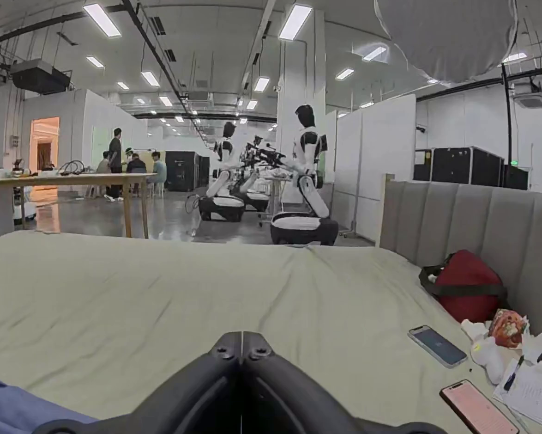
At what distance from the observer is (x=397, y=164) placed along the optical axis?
2731 mm

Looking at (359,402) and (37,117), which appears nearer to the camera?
(359,402)

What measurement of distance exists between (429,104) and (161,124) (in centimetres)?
875.3

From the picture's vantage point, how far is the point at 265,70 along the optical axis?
705.2cm

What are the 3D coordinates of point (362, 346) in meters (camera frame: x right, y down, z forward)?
(0.190, 0.260, 0.473)

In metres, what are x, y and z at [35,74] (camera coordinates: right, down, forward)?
(-5.522, -3.539, 3.921)

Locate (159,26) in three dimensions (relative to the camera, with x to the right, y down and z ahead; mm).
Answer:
(-3009, -5473, 5726)

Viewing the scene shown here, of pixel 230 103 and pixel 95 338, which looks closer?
pixel 95 338

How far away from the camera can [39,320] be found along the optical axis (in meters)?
0.388

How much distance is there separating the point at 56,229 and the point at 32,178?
5.937 ft

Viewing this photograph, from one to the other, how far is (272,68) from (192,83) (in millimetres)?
2927

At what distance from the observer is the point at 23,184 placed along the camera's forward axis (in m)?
1.536

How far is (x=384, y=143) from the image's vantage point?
2.935 m

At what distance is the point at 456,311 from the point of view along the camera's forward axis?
0.569 m

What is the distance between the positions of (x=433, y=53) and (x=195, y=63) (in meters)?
8.567

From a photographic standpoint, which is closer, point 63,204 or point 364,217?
point 364,217

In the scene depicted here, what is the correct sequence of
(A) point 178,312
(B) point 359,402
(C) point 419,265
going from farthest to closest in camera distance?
1. (C) point 419,265
2. (A) point 178,312
3. (B) point 359,402

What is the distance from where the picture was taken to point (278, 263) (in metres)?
0.973

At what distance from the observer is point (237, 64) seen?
311.40 inches

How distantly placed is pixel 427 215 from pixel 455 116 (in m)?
7.668

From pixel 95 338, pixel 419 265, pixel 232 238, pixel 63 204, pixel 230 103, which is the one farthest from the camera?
pixel 230 103

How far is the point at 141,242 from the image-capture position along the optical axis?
1085mm

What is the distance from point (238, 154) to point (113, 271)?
347.7 cm
